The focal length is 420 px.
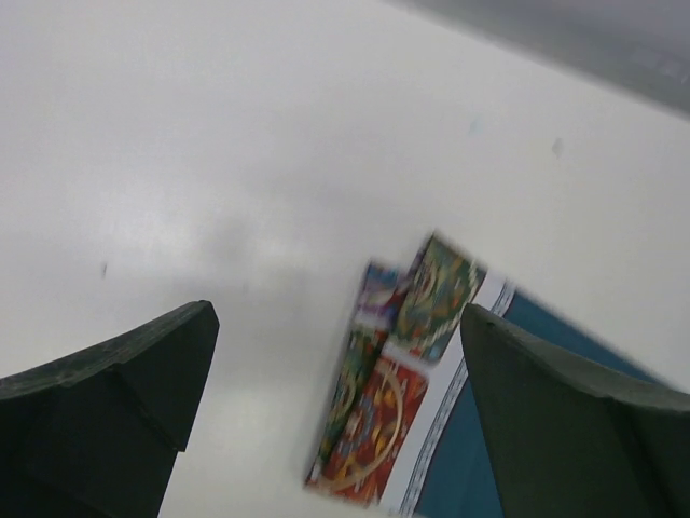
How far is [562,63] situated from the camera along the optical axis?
37.6cm

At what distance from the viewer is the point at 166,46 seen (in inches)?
11.22

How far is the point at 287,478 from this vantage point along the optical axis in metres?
0.31

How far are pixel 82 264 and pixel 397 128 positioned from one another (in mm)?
244

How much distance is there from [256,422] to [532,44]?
15.29 inches

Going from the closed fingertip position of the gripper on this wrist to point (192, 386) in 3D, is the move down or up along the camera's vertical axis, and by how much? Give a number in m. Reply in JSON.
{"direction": "down", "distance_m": 0.022}

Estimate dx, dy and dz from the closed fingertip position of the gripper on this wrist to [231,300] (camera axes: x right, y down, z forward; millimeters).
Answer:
(-79, 10, 149)

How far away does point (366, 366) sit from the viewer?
31.5 centimetres

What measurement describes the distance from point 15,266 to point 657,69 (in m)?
0.56

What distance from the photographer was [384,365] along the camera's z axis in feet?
1.01

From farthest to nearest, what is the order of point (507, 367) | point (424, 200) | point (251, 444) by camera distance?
point (424, 200) > point (251, 444) > point (507, 367)

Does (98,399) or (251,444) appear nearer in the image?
(98,399)

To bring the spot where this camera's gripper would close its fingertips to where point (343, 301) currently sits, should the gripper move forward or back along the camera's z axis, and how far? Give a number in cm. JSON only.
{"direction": "forward", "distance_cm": 17.1}

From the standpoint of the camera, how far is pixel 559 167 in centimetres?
37.3

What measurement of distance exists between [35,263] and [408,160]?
0.27m

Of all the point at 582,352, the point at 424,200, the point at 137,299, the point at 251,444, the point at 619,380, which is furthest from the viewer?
the point at 582,352

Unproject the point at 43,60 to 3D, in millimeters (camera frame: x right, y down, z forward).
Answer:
(-195, -129, 266)

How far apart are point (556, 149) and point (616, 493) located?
36.4 cm

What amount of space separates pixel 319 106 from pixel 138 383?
0.857 ft

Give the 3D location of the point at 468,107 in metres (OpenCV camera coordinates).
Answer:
(0.098, -0.129, 0.348)

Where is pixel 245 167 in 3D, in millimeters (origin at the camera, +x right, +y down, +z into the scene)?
(-74, -68, 300)

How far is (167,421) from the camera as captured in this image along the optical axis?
0.11m

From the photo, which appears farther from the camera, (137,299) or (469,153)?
(469,153)

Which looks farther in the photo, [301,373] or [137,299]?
[301,373]

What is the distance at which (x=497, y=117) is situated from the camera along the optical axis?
0.35 metres

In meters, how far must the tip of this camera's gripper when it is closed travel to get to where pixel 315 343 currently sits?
0.17

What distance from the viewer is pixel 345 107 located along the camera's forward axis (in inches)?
12.57
